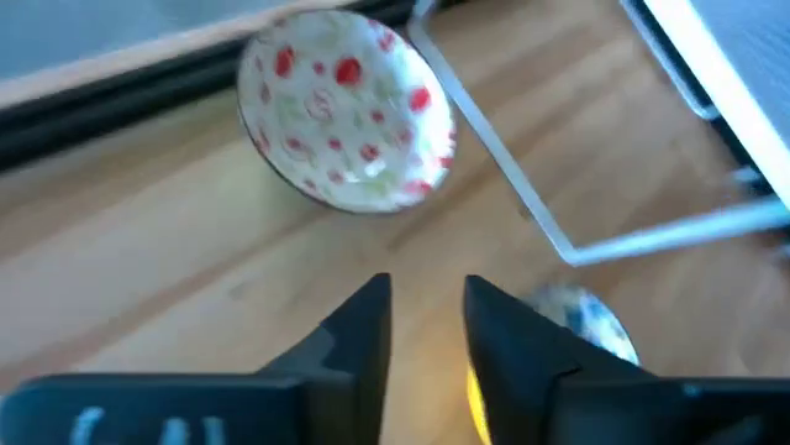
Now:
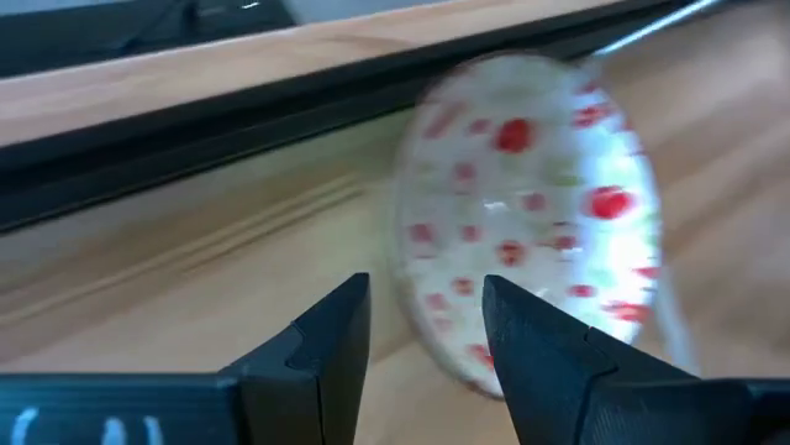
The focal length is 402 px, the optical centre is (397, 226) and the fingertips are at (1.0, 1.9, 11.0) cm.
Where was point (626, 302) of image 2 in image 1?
[439, 155]
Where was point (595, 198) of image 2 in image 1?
[411, 99]
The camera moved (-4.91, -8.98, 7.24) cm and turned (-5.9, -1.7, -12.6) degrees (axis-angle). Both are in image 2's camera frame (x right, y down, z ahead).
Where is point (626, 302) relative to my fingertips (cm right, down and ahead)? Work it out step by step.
Match in image 1: (439, 155)
Lens distortion: small
Corrected for the turn = (439, 155) rotated by (5.9, 1.7, 12.6) degrees = (472, 124)
Disparity in y = 124 − 302 = -178 px
Pixels from centre = 124 − 226 = -102 px
Depth = (focal length × move down − pixels from centre × move ahead) ÷ disparity = (402 × (-8.98) − (-102) × 7.24) ÷ (-178) = (-3609.96 − (-738.48)) ÷ (-178) = -2871.48 ÷ (-178) = 16.1 cm
Right of the camera = (x − centre x) × depth ÷ focal length = (626 − 397) × 16.1 ÷ 402 = 9.2 cm
Down from the camera = (y − centre y) × depth ÷ focal length = (302 − 226) × 16.1 ÷ 402 = 3.0 cm
Offset = (right, down, depth) − fingertips = (9.2, 3.0, 16.1) − (1.0, 1.9, 11.0) = (8.2, 1.1, 5.1) cm
Would closing now pinch that exact spot? no
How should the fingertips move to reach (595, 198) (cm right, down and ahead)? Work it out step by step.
Match in image 1: (411, 99)
Lens distortion: small
Corrected for the turn = (411, 99) rotated by (5.9, 1.7, 12.6) degrees = (457, 60)
Disparity in x = 457 − 595 = -138 px
Pixels from centre = 457 − 397 = 60 px
Depth = (focal length × move right − pixels from centre × move ahead) ÷ disparity = (402 × (-4.91) − 60 × 7.24) ÷ (-138) = (-1973.82 − 434.4) ÷ (-138) = -2408.22 ÷ (-138) = 17.5 cm
Right of the camera = (x − centre x) × depth ÷ focal length = (595 − 397) × 17.5 ÷ 402 = 8.6 cm
Down from the camera = (y − centre y) × depth ÷ focal length = (198 − 226) × 17.5 ÷ 402 = -1.2 cm
Offset = (right, down, depth) − fingertips = (8.6, -1.2, 17.5) − (1.0, 1.9, 11.0) = (7.6, -3.1, 6.5) cm
Would closing now pinch that exact spot? no
